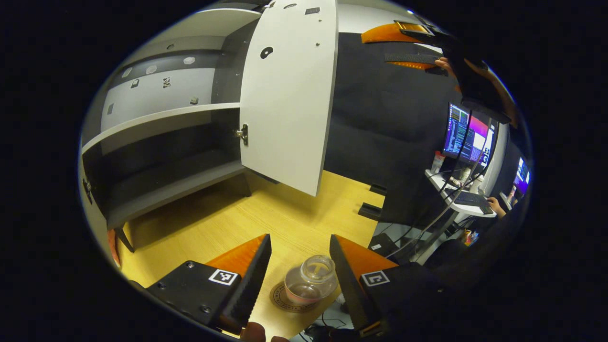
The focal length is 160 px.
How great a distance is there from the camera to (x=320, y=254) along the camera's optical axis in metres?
0.261

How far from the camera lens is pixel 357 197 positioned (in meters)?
0.452

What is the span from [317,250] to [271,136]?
0.889 ft

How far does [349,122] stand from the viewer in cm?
91.1

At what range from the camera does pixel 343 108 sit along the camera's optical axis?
0.897 metres

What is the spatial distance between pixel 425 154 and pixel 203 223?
108.9 cm

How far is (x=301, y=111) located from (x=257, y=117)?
0.360 ft

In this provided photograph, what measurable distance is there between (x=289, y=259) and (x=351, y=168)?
863 millimetres

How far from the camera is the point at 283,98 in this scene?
23.8cm

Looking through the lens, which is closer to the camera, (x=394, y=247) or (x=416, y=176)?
(x=394, y=247)

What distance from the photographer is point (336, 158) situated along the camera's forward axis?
1.037 metres

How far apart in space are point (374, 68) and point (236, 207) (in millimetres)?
1135

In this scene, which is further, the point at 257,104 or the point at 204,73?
the point at 204,73

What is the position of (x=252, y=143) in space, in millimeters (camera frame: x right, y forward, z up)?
(-113, 316, 69)

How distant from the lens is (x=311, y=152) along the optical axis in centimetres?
24.0

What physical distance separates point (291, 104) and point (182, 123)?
0.408 m

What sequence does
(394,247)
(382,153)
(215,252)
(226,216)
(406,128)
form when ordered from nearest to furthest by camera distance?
(215,252) < (226,216) < (394,247) < (406,128) < (382,153)

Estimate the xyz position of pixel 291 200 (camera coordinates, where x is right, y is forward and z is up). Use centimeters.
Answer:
(-3.5, 42.0, -9.4)

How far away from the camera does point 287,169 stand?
279 mm

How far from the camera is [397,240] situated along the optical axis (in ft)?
2.912

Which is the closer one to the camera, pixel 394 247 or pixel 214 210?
pixel 214 210

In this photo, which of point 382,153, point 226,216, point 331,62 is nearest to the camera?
point 331,62

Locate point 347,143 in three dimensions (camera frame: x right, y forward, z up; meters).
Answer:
(0.286, 0.962, 0.209)
